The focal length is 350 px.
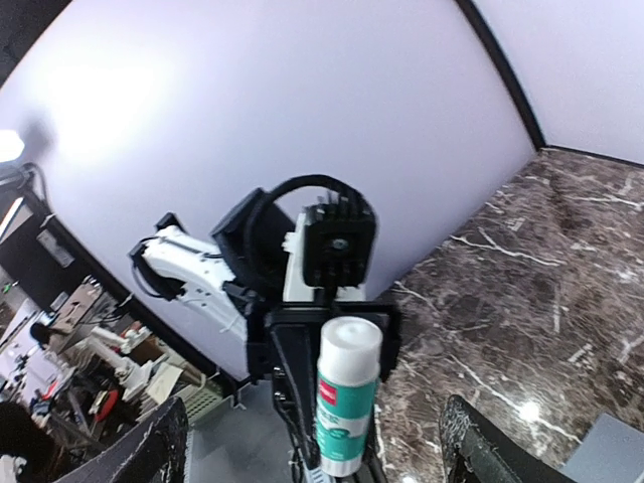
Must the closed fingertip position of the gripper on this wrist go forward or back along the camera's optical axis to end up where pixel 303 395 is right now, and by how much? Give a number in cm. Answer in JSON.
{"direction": "forward", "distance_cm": 6.7}

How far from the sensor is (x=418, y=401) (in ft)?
1.569

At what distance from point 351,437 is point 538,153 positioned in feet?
2.770

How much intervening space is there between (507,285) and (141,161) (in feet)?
2.349

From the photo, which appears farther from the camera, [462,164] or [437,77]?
[462,164]

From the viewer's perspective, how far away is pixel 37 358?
282.6cm

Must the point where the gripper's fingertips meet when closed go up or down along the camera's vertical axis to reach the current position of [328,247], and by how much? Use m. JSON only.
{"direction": "up", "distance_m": 0.050}

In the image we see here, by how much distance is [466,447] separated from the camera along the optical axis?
0.242ft

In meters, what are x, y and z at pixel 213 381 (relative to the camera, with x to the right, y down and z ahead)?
(-0.249, 0.352, 0.799)

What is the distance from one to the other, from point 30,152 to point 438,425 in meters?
0.916

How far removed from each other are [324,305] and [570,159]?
72.6 centimetres

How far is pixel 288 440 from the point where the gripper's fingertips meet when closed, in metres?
0.586

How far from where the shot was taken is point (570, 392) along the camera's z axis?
1.054 ft

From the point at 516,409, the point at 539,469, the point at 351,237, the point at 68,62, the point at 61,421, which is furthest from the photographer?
the point at 61,421

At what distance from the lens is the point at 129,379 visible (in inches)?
45.08

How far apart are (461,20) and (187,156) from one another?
2.200 ft

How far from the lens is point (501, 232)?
2.034ft

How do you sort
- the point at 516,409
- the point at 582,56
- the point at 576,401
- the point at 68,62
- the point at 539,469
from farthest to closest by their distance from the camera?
1. the point at 68,62
2. the point at 582,56
3. the point at 516,409
4. the point at 576,401
5. the point at 539,469

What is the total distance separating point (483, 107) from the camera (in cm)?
69.5

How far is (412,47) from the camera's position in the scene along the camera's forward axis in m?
0.627

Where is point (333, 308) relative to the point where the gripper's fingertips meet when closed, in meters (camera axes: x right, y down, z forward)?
(0.013, -0.010, 0.123)

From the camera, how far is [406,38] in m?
0.619

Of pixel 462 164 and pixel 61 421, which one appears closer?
pixel 462 164

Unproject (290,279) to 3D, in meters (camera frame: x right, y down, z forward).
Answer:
(-0.015, 0.025, 0.229)

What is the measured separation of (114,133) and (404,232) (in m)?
0.651

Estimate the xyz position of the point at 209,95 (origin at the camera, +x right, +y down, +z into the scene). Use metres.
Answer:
(-0.195, -0.279, 0.595)
